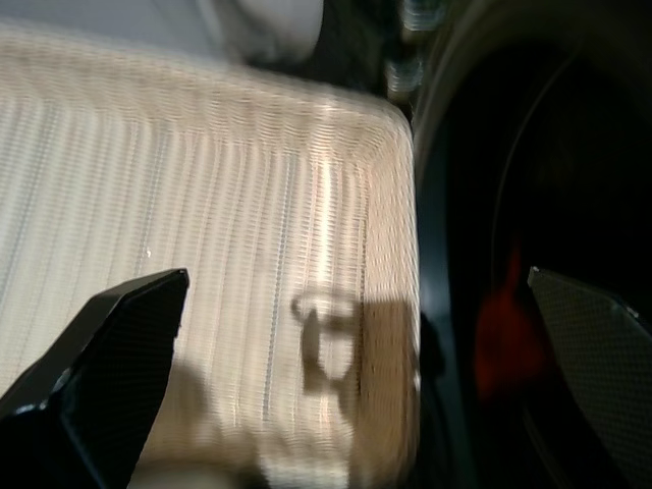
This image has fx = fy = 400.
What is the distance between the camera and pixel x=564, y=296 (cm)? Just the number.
9.0
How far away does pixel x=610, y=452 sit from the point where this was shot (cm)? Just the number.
7.8
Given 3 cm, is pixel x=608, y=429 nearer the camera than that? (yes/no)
no
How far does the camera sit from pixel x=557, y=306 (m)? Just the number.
0.093
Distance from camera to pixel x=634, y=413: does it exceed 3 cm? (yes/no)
yes
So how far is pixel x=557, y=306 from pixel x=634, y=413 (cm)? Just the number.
2.6
